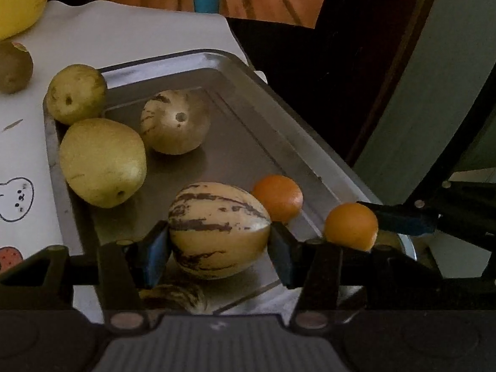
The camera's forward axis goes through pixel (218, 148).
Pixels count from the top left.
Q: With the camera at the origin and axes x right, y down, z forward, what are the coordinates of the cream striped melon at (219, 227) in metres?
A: [0.000, 0.034, 0.141]
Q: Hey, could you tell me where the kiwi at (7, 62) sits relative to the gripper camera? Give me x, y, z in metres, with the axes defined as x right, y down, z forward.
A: [-0.204, -0.087, 0.244]
